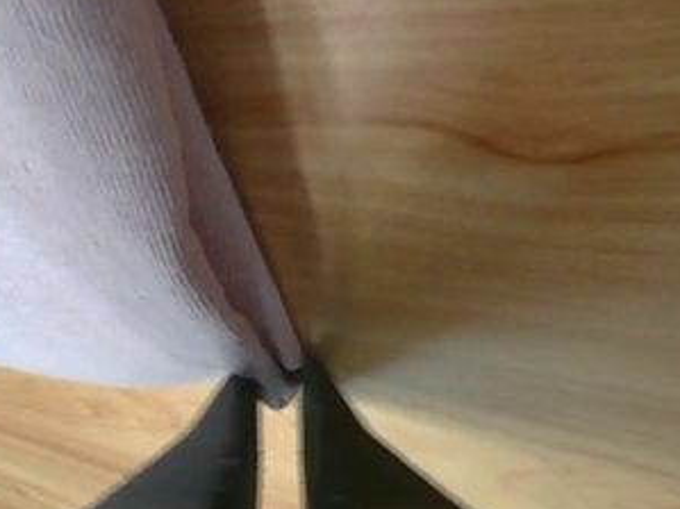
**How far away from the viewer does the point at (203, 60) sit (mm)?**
102

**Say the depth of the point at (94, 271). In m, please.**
0.135

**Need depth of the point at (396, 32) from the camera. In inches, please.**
3.5

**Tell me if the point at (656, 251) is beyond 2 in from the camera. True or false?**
true

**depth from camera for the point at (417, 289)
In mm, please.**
118

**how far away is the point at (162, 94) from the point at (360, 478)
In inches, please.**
1.9

